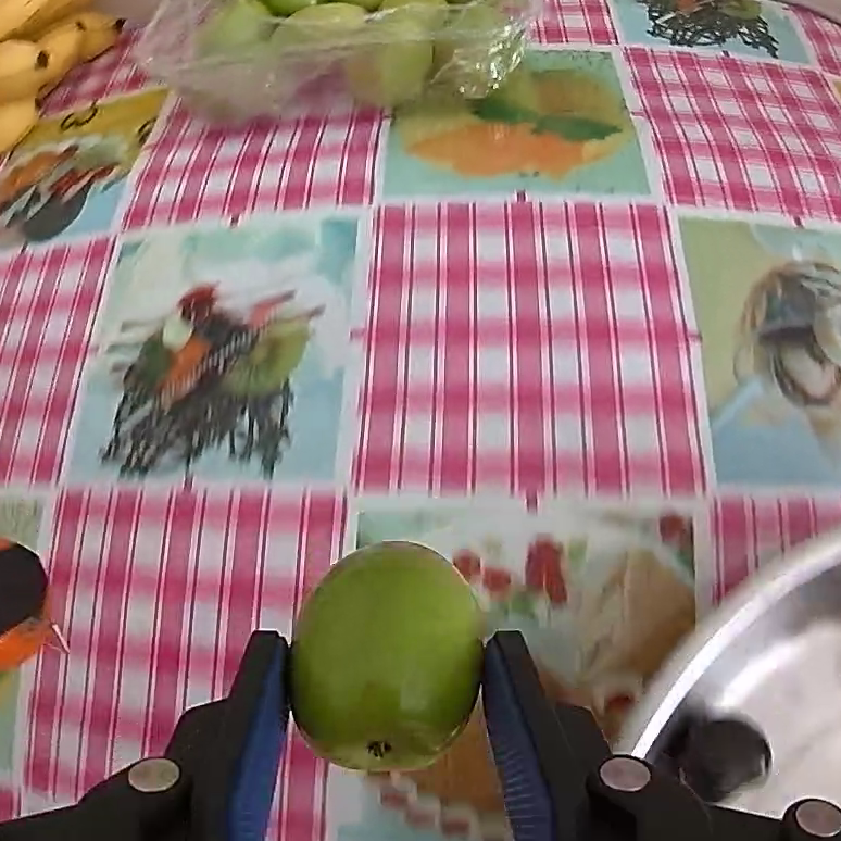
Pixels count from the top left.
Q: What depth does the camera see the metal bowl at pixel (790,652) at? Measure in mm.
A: Approx. 182 millimeters.
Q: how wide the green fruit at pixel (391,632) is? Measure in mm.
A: Approx. 32 millimeters.
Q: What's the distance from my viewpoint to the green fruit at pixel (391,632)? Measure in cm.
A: Approx. 10.6 centimeters.
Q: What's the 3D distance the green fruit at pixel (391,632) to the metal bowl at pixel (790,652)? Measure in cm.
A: Approx. 15.5 centimeters.
